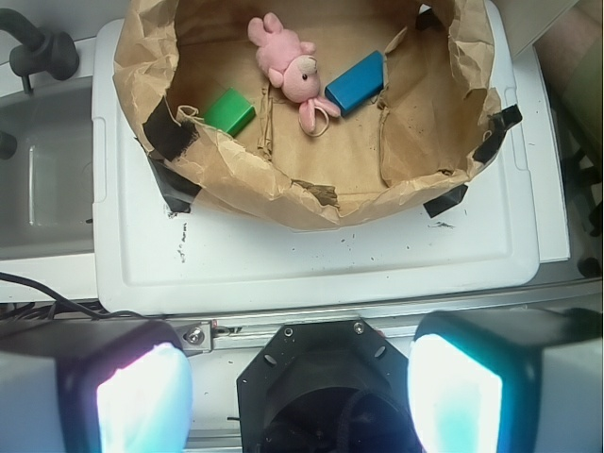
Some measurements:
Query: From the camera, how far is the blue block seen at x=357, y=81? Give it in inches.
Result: 10.7 inches
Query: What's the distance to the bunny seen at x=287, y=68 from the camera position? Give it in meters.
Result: 0.258 meters
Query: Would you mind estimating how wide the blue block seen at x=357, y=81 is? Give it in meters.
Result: 0.031 meters
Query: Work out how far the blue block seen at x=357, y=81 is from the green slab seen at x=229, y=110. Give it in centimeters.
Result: 11.6 centimeters
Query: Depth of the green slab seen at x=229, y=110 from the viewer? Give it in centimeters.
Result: 27.0 centimeters
